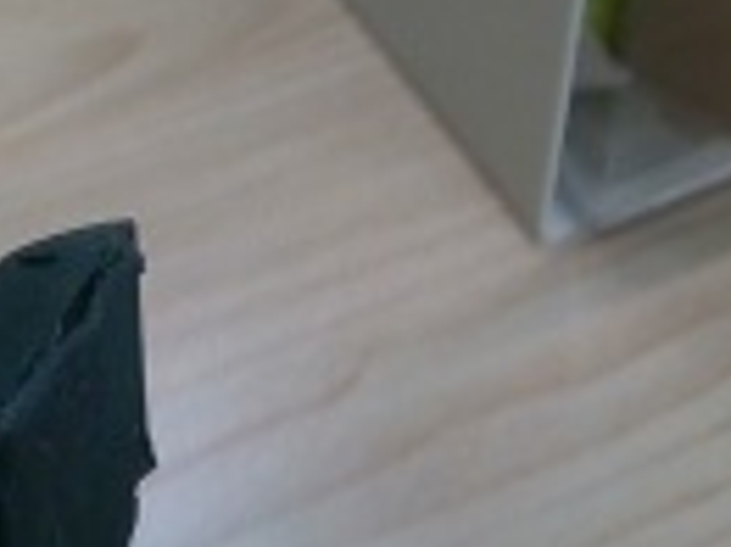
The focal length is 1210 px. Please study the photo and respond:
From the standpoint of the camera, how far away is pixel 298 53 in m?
0.26

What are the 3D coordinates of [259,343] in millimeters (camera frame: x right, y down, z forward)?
(-19, 12, 214)

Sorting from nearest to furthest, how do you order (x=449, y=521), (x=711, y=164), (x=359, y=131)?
(x=449, y=521) → (x=711, y=164) → (x=359, y=131)

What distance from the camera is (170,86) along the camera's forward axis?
248 mm

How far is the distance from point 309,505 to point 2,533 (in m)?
0.13

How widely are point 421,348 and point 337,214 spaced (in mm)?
33

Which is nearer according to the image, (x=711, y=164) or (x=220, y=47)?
(x=711, y=164)

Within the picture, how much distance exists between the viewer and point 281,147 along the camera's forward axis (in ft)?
0.80

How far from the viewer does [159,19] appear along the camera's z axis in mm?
260

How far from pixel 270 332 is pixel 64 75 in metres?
0.07

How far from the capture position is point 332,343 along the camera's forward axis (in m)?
0.22

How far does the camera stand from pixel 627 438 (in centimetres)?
21.7

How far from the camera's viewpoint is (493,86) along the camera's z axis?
0.23 meters

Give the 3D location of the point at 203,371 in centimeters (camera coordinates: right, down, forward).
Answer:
(-2.8, 1.7, 20.9)

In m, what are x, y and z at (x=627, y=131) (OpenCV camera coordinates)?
(0.050, -0.027, 0.229)

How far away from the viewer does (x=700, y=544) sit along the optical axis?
20.6 cm

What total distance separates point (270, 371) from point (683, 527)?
0.08 m

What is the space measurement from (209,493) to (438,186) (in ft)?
0.27

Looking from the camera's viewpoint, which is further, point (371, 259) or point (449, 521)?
point (371, 259)

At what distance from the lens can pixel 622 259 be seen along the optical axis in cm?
24.2

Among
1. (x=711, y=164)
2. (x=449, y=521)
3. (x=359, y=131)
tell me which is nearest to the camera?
(x=449, y=521)

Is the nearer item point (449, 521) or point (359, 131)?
point (449, 521)
